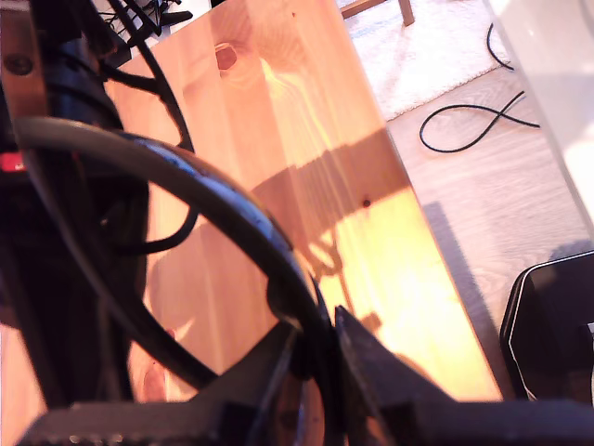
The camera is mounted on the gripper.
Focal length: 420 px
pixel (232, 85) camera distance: 16.0 inches
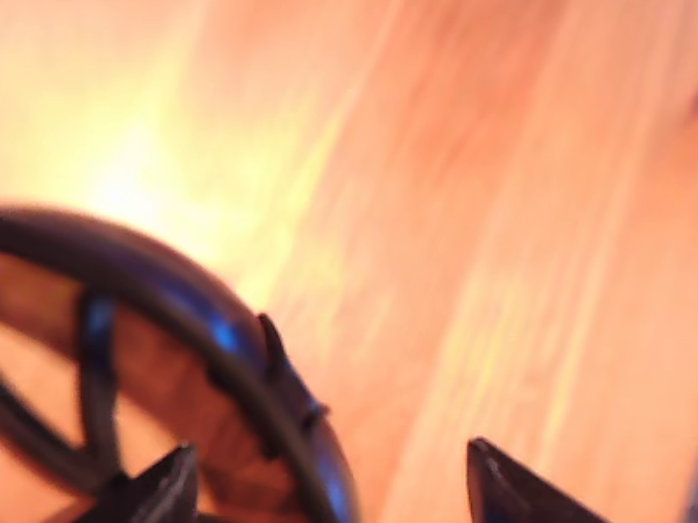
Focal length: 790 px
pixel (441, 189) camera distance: 7.5 inches
